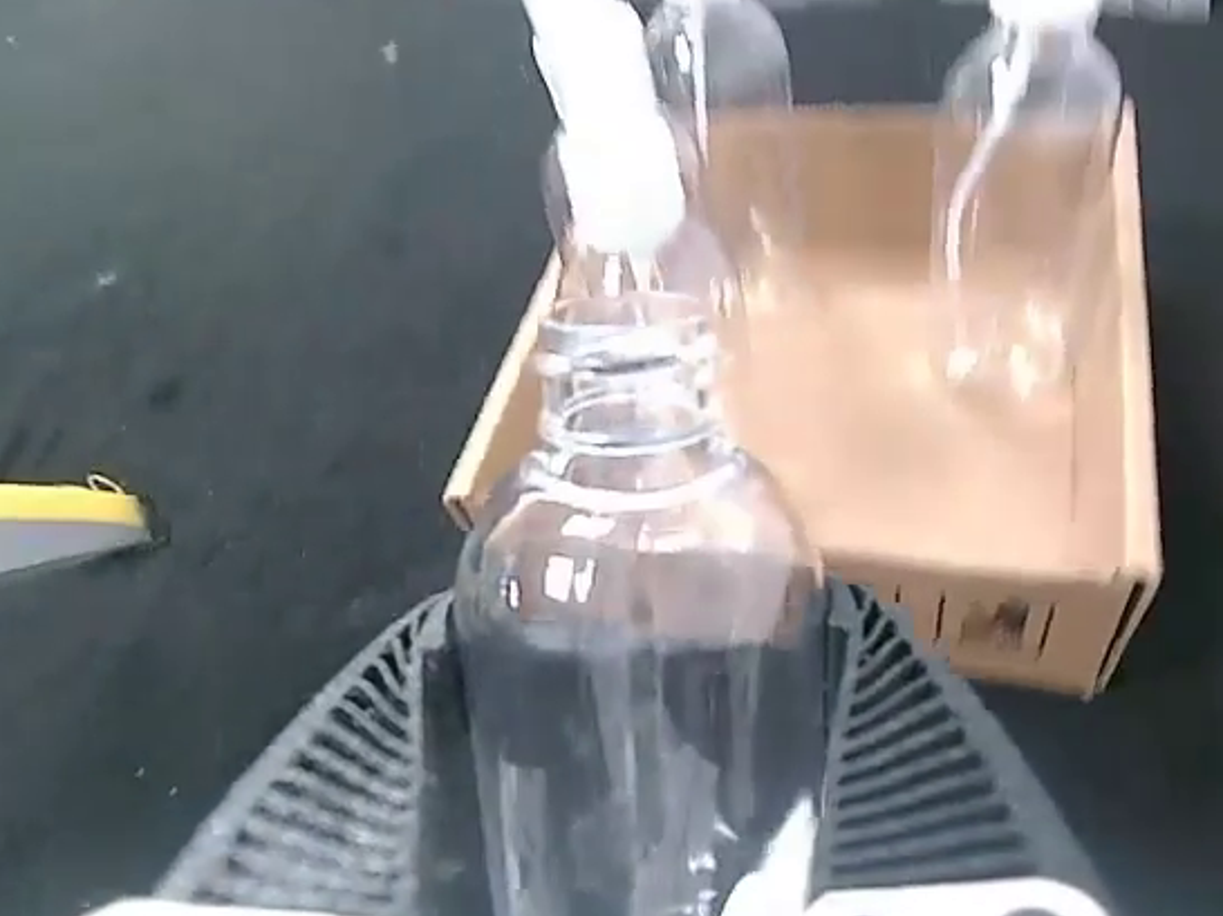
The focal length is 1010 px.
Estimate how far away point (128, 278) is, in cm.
38.6
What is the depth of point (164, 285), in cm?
37.9
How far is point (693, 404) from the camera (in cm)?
10.7
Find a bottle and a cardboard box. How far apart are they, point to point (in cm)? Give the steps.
Bottle: pixel (1033, 88), depth ≈ 22.8 cm
Cardboard box: pixel (1004, 525), depth ≈ 26.1 cm
Difference in the image plane ≈ 10.0 cm
Depth difference = 26.1 − 22.8 = 3.3 cm
Distance = √(difference in the image plane² + depth difference²) = √(10.0² + 3.3²) = 10.5 cm
